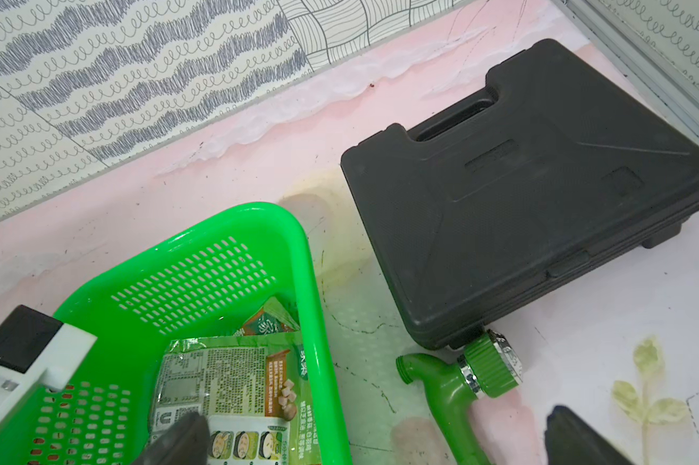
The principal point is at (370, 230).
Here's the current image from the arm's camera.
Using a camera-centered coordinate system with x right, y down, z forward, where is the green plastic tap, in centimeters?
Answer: (7.6, 9.4, 24.0)
